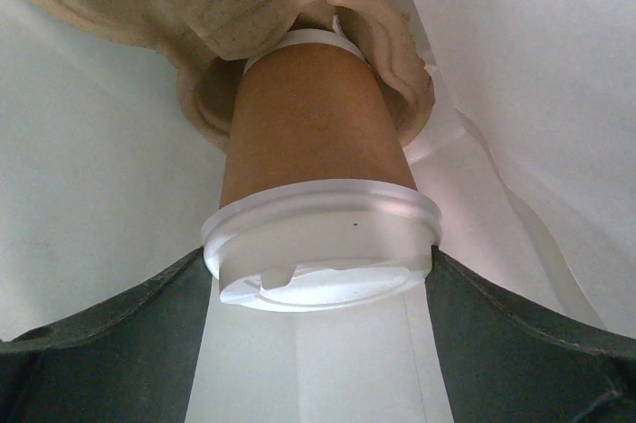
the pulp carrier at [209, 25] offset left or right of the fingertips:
left: 47 mm
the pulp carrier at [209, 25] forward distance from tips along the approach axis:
84 mm
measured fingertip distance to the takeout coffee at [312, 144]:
43 mm
